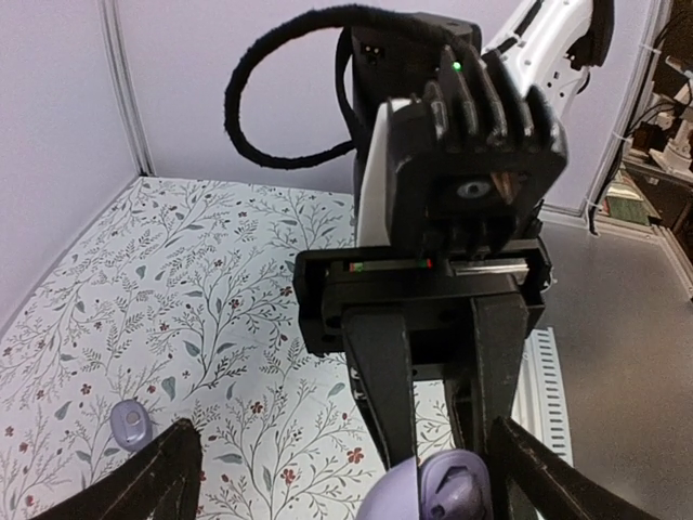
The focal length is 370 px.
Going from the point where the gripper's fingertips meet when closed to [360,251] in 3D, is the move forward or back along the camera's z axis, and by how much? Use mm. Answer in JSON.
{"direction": "forward", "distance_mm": 42}

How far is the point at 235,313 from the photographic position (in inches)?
19.14

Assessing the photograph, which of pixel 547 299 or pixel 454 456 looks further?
pixel 547 299

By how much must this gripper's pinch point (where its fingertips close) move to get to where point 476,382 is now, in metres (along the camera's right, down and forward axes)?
(0.042, -0.012, 0.013)

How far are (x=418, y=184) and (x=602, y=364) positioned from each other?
20.75 inches

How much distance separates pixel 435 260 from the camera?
131 millimetres

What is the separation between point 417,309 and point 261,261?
46.3 centimetres

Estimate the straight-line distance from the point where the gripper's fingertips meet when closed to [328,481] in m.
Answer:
0.295

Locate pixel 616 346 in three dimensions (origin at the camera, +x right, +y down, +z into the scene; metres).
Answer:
(0.413, 0.137, 0.443)

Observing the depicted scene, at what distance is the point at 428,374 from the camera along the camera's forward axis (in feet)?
0.519

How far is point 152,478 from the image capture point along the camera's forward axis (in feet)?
0.212

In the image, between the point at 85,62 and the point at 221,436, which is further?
the point at 85,62

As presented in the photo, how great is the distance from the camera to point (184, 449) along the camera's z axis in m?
0.083

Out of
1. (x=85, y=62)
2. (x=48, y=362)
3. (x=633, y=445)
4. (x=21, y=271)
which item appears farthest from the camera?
(x=85, y=62)

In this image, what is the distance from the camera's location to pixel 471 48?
61 millimetres

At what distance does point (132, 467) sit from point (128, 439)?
349mm

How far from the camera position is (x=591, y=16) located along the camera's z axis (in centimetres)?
24.8

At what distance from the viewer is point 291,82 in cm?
63.0

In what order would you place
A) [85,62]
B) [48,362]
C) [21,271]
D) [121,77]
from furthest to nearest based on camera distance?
1. [121,77]
2. [85,62]
3. [21,271]
4. [48,362]

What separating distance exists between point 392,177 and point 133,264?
1.969ft

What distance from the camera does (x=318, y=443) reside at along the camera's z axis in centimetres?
35.9

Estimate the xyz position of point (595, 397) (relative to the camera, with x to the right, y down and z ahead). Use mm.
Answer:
(332, 187, 385)

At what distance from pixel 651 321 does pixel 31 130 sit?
111.6 cm

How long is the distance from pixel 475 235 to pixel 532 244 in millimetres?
61

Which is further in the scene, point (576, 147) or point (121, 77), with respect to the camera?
point (121, 77)

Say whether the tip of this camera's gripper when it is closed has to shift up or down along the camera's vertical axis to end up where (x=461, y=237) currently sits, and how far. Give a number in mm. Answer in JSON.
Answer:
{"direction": "up", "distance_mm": 56}

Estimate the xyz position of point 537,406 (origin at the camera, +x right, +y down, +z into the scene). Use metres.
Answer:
(0.237, 0.184, 0.382)
